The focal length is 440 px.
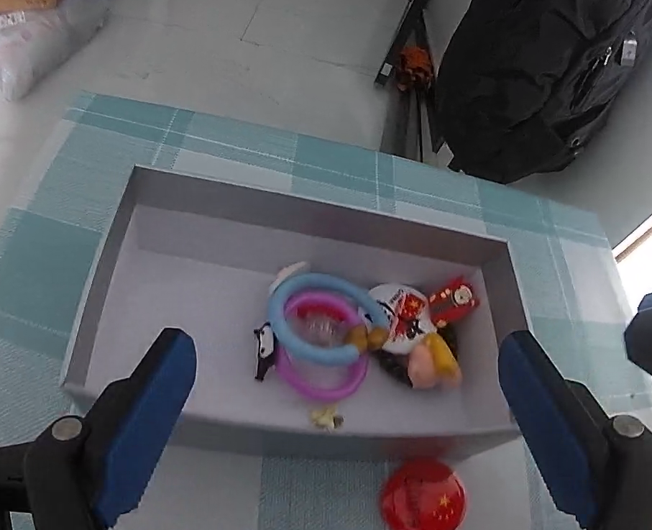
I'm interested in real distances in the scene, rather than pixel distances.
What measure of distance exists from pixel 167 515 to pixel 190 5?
1.31 m

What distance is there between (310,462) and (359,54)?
1.21 metres

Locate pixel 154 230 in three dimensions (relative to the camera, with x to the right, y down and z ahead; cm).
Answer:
(-8.0, -1.5, 19.7)

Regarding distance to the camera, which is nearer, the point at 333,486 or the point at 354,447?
the point at 354,447

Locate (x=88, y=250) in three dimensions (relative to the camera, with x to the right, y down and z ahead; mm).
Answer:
(-121, -5, 203)

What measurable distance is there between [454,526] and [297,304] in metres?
0.13

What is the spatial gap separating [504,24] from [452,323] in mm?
400

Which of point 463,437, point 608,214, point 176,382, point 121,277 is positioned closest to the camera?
point 176,382

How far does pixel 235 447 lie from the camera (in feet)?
0.54

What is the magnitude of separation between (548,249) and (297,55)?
3.218ft

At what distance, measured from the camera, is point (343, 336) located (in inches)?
8.18

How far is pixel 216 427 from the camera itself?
0.429 feet

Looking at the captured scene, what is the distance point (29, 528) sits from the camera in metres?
0.13

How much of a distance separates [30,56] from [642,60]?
105.5cm

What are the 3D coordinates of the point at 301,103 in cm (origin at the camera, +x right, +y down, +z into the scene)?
(-5.9, -37.3, 97.8)

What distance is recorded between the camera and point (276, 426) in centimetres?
12.9

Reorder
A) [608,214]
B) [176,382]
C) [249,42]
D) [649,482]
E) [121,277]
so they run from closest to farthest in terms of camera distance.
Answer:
[649,482] → [176,382] → [121,277] → [608,214] → [249,42]

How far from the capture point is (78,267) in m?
0.20

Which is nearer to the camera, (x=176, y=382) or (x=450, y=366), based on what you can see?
(x=176, y=382)

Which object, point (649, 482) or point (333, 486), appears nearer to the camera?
point (649, 482)

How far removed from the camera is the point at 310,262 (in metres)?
0.22

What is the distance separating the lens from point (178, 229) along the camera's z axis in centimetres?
19.7

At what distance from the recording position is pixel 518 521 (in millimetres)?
189
